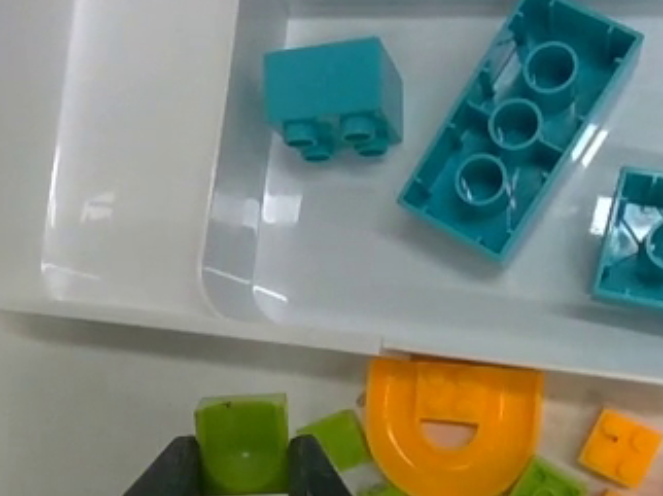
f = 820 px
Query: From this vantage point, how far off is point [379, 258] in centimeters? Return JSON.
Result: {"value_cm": 23.9}
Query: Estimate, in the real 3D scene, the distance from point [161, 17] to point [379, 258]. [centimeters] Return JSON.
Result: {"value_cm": 11.1}
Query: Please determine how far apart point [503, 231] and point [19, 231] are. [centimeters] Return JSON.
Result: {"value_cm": 15.4}
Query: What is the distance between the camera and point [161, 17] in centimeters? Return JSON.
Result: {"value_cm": 27.5}
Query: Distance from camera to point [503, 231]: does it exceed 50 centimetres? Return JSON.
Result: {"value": false}
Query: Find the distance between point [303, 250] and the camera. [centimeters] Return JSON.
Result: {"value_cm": 24.6}
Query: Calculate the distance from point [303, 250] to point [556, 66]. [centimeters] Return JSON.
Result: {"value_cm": 8.5}
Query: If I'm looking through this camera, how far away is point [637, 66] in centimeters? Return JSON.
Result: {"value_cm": 22.8}
